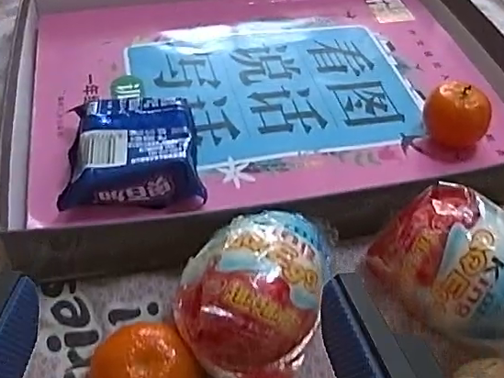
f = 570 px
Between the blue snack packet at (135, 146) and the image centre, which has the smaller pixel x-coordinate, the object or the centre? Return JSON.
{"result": "the object"}
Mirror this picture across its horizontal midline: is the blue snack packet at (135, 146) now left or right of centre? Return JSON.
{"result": "left"}
